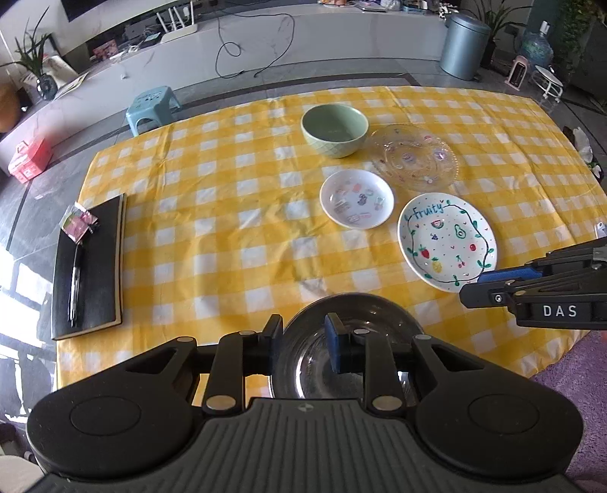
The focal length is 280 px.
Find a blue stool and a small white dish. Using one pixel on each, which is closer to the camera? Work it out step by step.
Blue stool: at (152, 108), depth ≈ 95.6 cm
Small white dish: at (357, 199), depth ≈ 37.3 cm
Comparison: 37.3 < 95.6
Closer to the camera: small white dish
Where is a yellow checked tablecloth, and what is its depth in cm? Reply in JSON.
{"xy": [228, 228], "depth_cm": 36.4}
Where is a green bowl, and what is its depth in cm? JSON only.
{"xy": [335, 131], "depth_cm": 41.8}
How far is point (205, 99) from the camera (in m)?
1.190
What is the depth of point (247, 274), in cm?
33.4
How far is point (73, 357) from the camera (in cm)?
28.2
